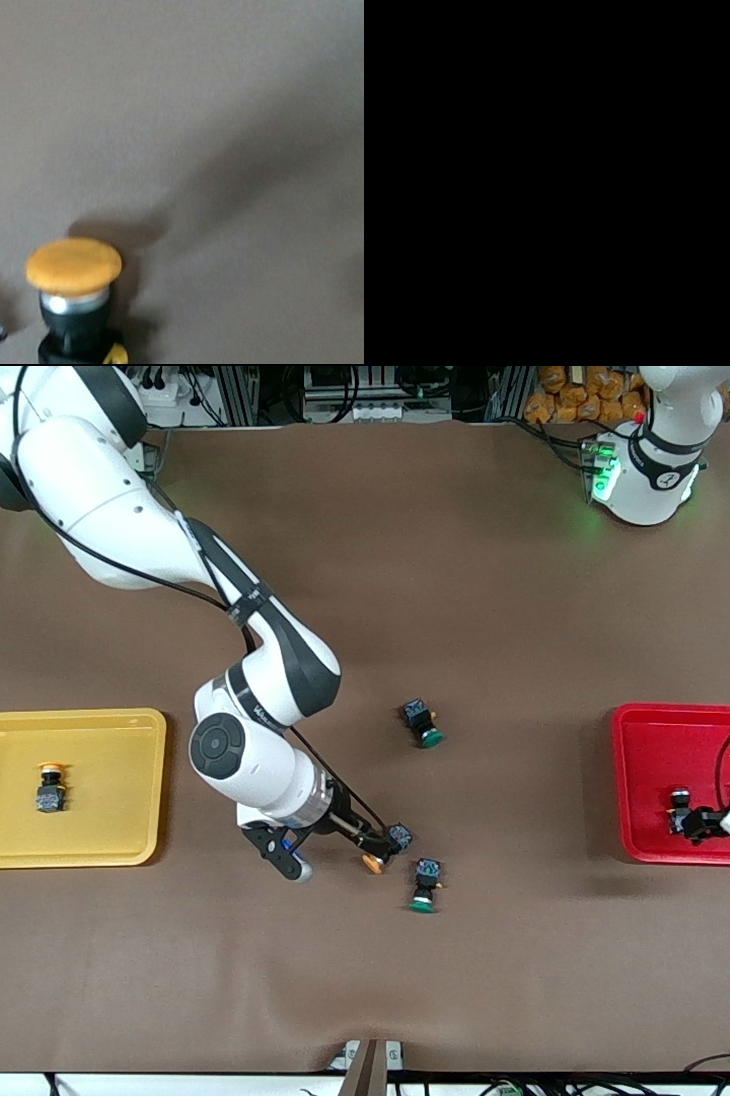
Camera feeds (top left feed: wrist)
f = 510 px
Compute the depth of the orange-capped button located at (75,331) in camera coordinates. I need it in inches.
7.7 in
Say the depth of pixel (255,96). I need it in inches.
7.3 in
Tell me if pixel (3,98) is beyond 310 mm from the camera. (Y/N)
N
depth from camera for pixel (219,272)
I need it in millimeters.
205 mm
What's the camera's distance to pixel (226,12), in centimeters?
18.1 cm
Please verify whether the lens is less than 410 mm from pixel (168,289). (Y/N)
Y
